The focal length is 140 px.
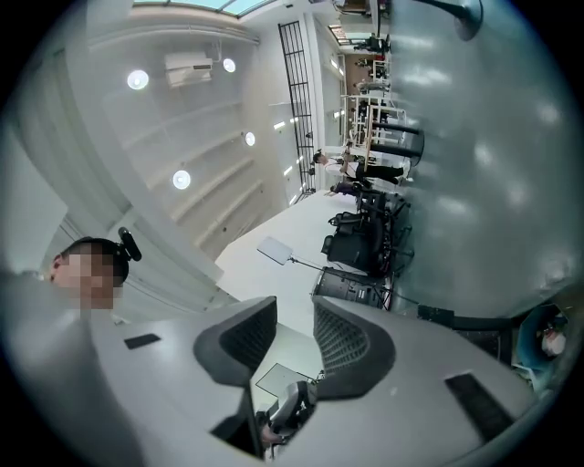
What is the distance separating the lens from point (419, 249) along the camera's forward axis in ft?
3.78

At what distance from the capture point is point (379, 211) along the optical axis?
1799mm

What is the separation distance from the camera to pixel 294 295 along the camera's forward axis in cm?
175.0

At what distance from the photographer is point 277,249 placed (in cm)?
179.5

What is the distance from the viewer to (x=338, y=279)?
6.034 ft

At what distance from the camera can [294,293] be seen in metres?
1.79

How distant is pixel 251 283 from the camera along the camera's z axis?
6.490 feet

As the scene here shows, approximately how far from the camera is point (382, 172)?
7.001ft

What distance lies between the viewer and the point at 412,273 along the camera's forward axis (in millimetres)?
1159

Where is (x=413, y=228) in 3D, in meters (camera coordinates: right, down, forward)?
(1.508, -0.014, 1.392)
